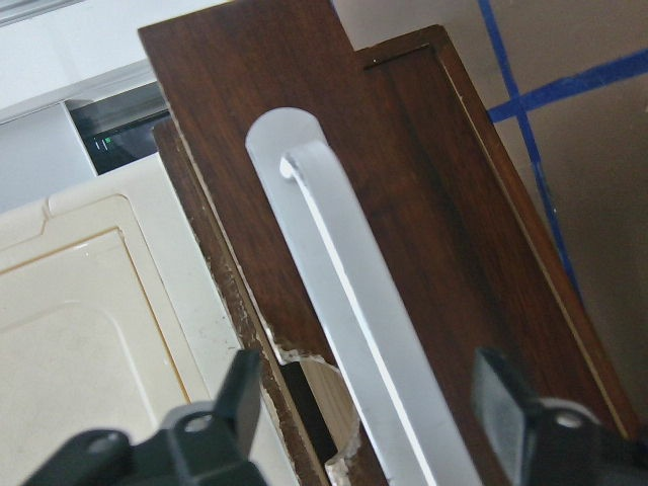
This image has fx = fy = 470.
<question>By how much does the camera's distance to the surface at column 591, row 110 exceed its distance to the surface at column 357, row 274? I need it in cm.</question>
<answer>9.2 cm</answer>
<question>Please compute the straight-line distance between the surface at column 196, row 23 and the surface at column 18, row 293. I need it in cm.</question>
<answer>19.1 cm</answer>
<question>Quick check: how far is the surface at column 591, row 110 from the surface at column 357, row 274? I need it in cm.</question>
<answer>17.1 cm</answer>
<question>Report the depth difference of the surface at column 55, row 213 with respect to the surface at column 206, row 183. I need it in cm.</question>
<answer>10.4 cm</answer>
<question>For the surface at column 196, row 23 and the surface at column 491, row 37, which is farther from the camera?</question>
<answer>the surface at column 491, row 37</answer>
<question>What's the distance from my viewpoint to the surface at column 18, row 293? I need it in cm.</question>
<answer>27.1 cm</answer>
